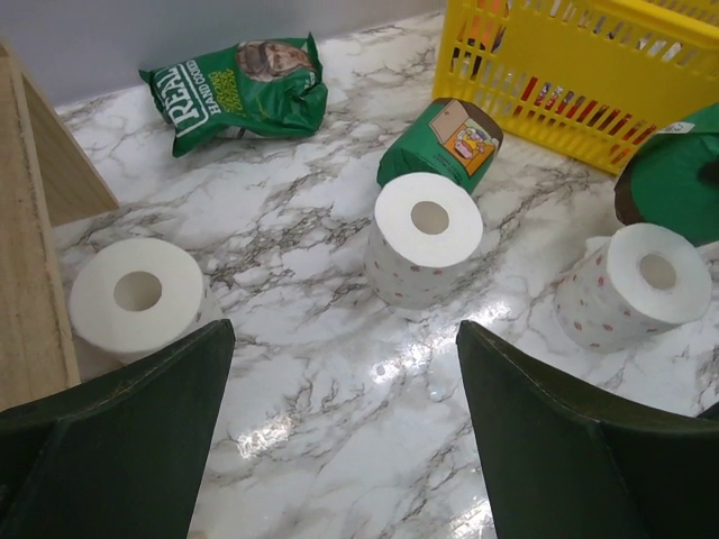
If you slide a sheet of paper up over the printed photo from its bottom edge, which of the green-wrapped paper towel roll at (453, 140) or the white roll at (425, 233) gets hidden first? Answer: the white roll
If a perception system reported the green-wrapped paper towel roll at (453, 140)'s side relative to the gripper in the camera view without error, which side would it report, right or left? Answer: right
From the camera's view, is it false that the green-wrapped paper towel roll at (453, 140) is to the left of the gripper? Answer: yes
